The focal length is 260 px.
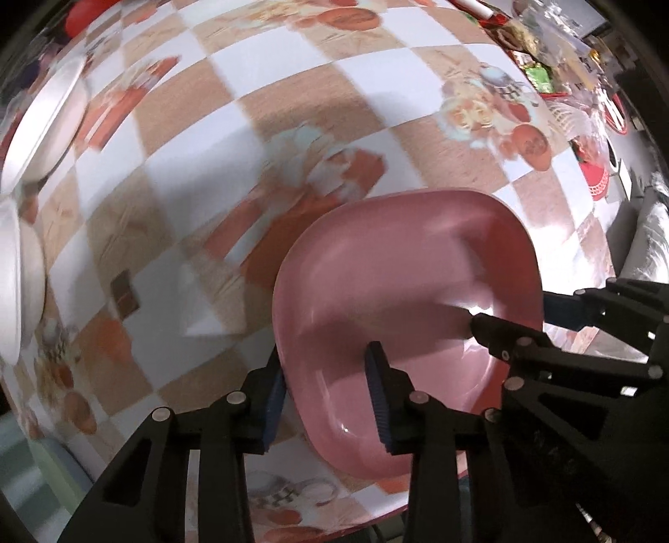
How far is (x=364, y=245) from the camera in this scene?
4.83 inches

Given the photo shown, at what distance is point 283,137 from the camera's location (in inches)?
4.99

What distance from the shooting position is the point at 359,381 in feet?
0.43

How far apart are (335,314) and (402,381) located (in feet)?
0.16

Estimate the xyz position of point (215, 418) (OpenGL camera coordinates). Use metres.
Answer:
(-0.035, -0.042, -0.067)

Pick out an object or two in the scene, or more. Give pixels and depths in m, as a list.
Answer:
- counter (293, 125): 0.127 m
- pink plate (402, 301): 0.130 m

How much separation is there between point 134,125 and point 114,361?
0.556 feet

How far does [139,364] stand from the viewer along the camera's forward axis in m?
0.13

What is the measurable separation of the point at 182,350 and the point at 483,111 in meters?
0.26

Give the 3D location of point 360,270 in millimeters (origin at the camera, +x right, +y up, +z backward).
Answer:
(16, 8, -125)

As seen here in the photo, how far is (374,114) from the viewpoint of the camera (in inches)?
5.06

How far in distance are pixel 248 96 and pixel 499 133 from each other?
0.18 m

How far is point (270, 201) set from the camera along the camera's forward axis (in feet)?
0.42

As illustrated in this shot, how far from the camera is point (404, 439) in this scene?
6.2 centimetres

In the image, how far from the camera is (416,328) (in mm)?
132
